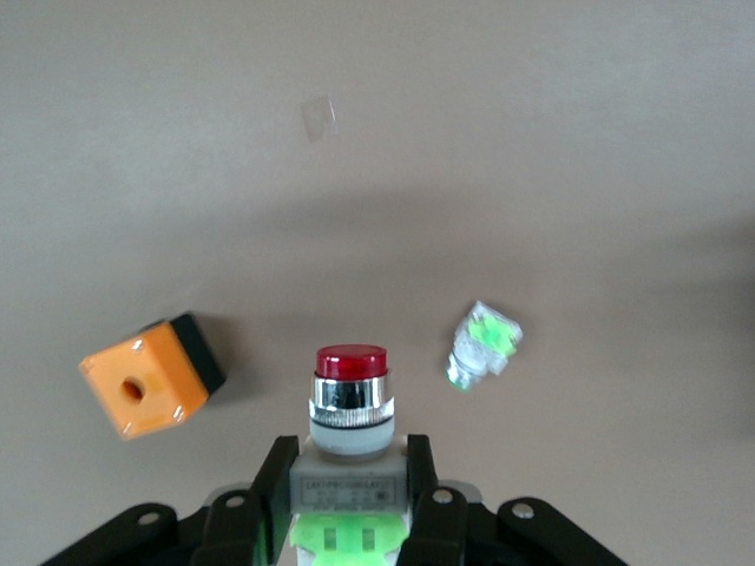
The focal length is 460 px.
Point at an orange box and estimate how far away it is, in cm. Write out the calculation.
Pixel: (151, 375)
Edge pixels: (133, 335), (178, 423)
Size in pixels = √((178 - 133)² + (423 - 335)²) = 99 px
Real size ≈ 8.1 cm
Depth = focal length × real size / size in pixels = 460 × 8.1 / 99 = 37.6 cm
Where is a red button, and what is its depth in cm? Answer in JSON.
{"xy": [350, 407], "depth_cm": 13.9}
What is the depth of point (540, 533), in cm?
9.9
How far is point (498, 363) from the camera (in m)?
0.34
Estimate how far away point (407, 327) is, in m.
0.37
